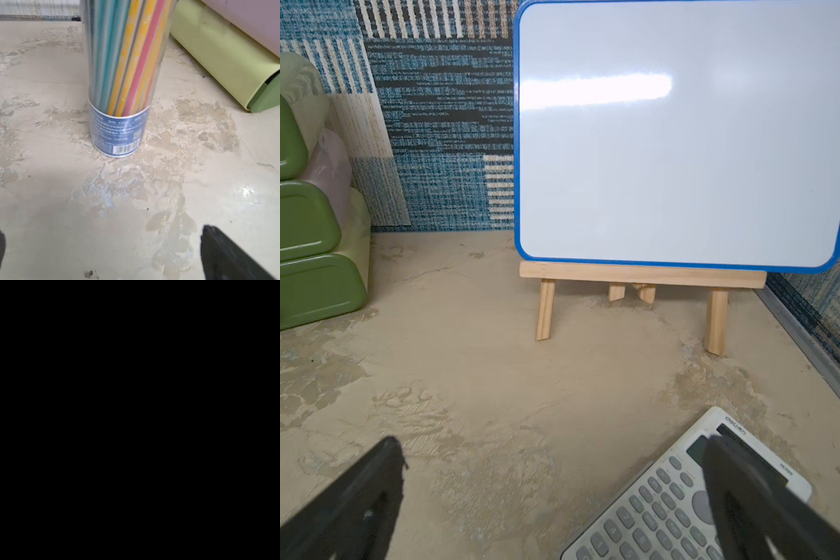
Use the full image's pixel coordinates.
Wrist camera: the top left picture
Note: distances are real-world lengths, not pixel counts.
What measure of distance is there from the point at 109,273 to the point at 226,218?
0.398 ft

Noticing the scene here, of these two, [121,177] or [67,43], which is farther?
[67,43]

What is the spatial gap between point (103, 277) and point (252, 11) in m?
0.291

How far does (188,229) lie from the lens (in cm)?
21.5

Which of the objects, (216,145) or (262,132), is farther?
(262,132)

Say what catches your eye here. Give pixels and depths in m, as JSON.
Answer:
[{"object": "pencil tube", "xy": [121, 68], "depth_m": 0.152}]

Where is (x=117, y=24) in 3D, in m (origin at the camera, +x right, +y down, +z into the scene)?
(-0.015, -0.069, 0.124)

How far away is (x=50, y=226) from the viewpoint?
194mm

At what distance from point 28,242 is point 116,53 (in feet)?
0.571

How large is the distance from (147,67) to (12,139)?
18.8cm

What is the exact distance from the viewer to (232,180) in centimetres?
25.1

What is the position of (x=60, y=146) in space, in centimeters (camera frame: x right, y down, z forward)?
(-9.7, 0.7, 24.0)

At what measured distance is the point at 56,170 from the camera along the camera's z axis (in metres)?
0.224

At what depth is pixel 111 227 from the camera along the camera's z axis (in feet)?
0.667

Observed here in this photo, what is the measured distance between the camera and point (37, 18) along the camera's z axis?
402 millimetres

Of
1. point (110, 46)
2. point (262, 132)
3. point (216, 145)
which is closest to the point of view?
point (110, 46)

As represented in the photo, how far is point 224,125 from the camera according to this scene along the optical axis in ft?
0.962

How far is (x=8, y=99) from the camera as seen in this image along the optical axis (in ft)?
0.881
